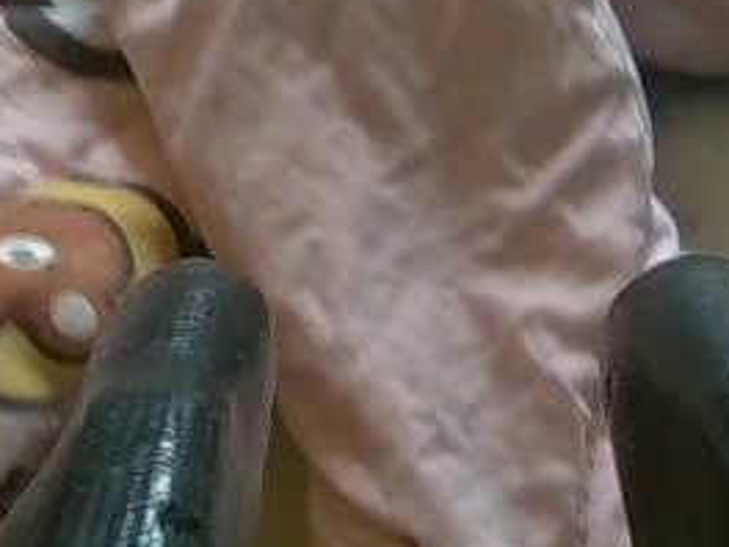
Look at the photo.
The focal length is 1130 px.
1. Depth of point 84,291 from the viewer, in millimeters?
Approx. 248 millimeters.
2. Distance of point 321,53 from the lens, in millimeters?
Approx. 264 millimeters.
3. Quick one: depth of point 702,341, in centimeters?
Approx. 8.4 centimeters.
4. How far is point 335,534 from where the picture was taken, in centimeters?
Approx. 22.8 centimeters.
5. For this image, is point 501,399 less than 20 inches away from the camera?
Yes.
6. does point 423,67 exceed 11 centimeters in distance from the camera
Yes.
